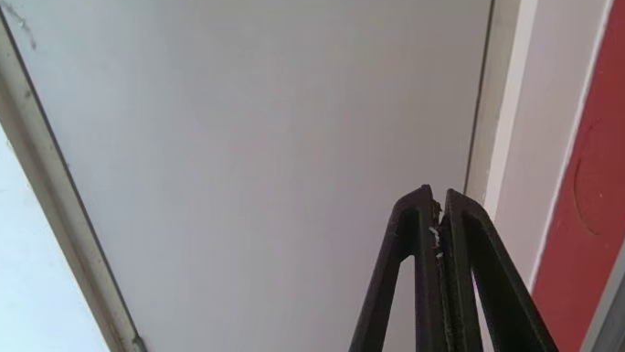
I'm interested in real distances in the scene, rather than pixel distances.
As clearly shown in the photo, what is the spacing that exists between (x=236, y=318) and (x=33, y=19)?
0.51 metres

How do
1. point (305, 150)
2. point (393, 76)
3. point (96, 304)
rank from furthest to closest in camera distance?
point (96, 304) → point (305, 150) → point (393, 76)

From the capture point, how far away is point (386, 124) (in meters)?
0.75

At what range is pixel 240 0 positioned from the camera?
645mm

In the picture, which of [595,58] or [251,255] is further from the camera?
[251,255]

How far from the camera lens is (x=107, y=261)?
0.85m

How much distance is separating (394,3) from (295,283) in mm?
450

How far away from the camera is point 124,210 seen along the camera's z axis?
31.44 inches

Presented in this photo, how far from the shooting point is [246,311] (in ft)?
3.08

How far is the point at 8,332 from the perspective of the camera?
34.19 inches

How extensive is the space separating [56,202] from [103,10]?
0.865ft

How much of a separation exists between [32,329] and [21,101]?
354mm

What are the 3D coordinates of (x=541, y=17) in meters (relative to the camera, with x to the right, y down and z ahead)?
(0.255, -0.176, 0.647)

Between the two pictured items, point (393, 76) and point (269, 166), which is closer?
point (393, 76)

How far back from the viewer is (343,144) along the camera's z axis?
765 mm

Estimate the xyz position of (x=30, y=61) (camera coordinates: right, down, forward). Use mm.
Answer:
(-288, -117, 668)

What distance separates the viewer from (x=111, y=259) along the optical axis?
0.85 meters

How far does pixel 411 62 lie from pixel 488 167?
0.651ft

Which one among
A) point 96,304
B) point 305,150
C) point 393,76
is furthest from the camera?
point 96,304

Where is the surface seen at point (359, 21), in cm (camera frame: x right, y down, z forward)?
(5.5, -16.9, 66.8)

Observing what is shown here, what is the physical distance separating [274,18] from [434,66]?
0.637 ft

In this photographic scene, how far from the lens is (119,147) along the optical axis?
741 millimetres

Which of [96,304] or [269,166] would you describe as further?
[96,304]
